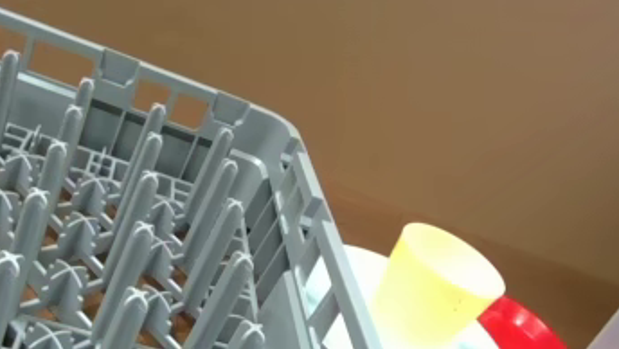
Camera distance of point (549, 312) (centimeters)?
65.0 cm
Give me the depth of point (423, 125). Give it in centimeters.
67.1 cm
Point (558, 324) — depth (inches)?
24.9 in
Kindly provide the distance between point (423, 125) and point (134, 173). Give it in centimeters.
35.1 cm
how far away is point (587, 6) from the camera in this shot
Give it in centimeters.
64.3 cm
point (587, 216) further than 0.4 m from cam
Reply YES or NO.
YES
